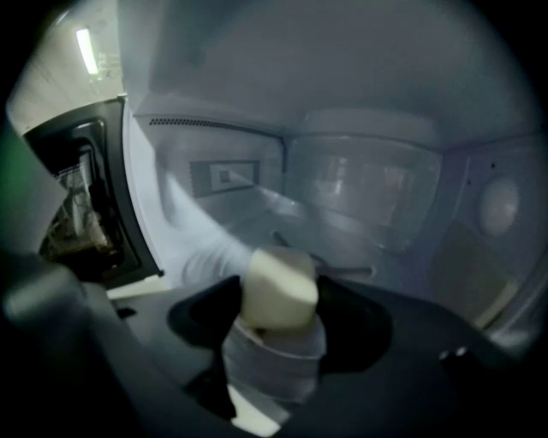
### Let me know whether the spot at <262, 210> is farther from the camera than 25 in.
no

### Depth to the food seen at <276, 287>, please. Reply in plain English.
The food seen at <276, 287> sits 3 in from the camera.

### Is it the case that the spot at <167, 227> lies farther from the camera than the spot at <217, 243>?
no

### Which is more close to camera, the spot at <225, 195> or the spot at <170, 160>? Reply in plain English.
Of the spot at <225, 195> and the spot at <170, 160>, nearest the camera position is the spot at <170, 160>.

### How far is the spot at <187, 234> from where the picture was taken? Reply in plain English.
Relative to the camera, the spot at <187, 234> sits at a depth of 6 in.

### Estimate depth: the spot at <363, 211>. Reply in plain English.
From where the picture was taken, the spot at <363, 211> is about 8 in away.

